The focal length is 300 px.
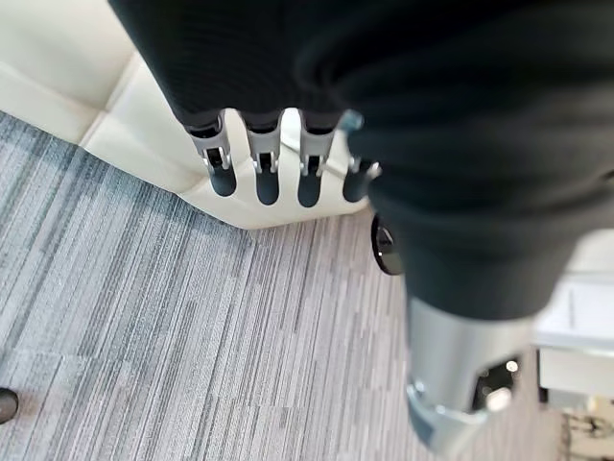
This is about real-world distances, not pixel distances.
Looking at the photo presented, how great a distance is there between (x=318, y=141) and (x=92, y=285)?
63.0cm

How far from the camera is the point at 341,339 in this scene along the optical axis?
1094 mm

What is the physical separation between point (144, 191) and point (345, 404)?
0.959 m

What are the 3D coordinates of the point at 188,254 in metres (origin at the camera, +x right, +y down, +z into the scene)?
(-0.300, 0.012, 0.731)

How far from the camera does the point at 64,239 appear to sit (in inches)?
21.90

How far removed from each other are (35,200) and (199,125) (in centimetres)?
61.2

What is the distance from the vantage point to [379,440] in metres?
1.260

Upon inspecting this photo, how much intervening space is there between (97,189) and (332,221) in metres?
0.692

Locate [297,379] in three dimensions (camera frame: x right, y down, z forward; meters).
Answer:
(-0.043, 0.409, 0.941)

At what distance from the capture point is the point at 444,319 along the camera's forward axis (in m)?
0.066

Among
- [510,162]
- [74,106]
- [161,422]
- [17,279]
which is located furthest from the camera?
[161,422]

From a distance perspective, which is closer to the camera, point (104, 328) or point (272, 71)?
point (272, 71)

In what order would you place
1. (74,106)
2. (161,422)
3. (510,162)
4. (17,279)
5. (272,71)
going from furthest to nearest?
(161,422)
(17,279)
(74,106)
(272,71)
(510,162)

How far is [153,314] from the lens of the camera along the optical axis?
2.180 ft

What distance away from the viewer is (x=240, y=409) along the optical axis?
2.646ft

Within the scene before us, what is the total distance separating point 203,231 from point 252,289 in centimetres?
20.9

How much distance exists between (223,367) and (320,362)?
0.360 metres

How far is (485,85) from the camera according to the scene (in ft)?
0.124

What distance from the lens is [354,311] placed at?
116.1 centimetres

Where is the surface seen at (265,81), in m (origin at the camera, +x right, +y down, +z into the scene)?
(-0.010, -0.035, 0.063)

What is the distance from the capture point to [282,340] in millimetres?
908

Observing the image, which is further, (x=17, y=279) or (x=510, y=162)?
(x=17, y=279)

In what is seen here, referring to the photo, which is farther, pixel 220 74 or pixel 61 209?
pixel 61 209
